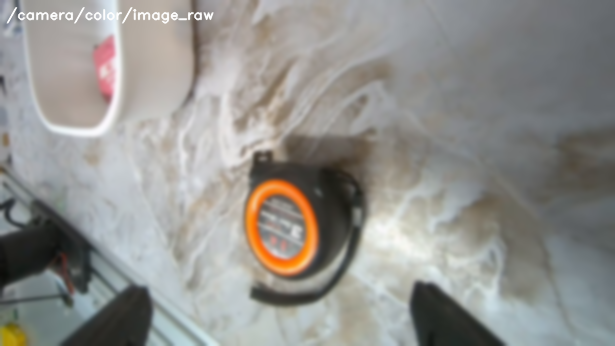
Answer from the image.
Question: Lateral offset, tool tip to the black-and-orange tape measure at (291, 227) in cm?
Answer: Right by 0.3 cm

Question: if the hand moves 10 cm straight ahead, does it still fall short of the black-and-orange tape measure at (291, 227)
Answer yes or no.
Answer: No

